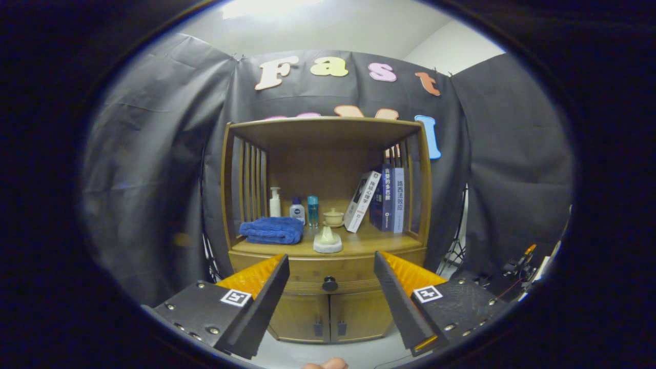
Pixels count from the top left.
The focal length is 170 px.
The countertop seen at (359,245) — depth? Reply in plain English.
Looks like 0.454 m.
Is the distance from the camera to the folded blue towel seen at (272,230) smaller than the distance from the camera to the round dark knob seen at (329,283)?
No.
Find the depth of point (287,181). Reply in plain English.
0.747 m or so.
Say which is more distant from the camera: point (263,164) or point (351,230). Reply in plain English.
Point (263,164) lies farther out.
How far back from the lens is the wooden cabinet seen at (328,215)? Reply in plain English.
It's 0.644 m away.
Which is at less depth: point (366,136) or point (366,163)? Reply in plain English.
It looks like point (366,136) is nearer.
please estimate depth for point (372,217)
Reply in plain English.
About 0.687 m from the camera.
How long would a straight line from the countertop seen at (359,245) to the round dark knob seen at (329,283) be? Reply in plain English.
~0.158 m
